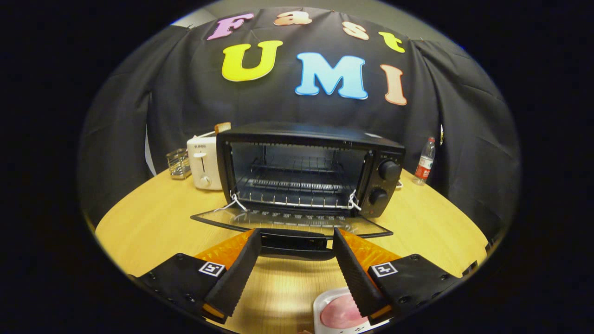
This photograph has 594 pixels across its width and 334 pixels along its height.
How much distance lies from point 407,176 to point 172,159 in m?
0.94

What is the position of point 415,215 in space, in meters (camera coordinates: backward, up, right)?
(-0.299, -0.126, 0.297)

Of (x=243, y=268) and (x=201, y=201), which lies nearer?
(x=243, y=268)

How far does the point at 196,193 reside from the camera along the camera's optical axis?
1.151ft

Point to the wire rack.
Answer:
(297, 185)

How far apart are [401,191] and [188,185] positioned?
68.2 cm

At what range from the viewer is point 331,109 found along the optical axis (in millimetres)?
648

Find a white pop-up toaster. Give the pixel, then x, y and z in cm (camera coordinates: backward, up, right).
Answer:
(204, 162), at (-32.1, 3.0, -23.8)

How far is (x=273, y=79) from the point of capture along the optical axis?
0.58 meters

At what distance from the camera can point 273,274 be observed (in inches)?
6.98

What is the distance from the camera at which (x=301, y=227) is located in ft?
0.90

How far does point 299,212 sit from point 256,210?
8.6cm

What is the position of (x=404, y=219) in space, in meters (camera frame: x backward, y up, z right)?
(-0.291, -0.129, 0.253)

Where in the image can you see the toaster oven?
[308, 169]

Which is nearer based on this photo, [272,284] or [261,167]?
[272,284]

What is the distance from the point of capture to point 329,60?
54.7 centimetres

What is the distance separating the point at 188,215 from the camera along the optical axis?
0.892ft

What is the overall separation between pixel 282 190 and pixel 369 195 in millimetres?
191

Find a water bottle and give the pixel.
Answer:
(425, 161)

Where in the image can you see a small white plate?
(320,308)

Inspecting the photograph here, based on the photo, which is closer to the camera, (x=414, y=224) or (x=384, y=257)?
(x=384, y=257)

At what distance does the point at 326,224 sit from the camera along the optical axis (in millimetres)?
281

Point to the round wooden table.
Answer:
[153, 223]
